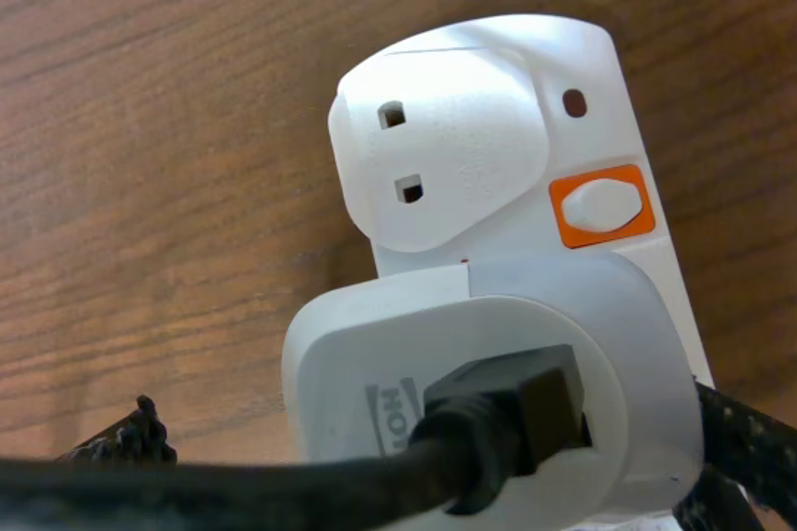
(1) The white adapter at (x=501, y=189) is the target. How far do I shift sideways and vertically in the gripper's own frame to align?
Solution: Right: 24mm; up: 43mm
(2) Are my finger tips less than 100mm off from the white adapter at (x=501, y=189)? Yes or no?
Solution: Yes
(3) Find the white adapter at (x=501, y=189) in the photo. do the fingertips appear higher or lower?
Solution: Lower
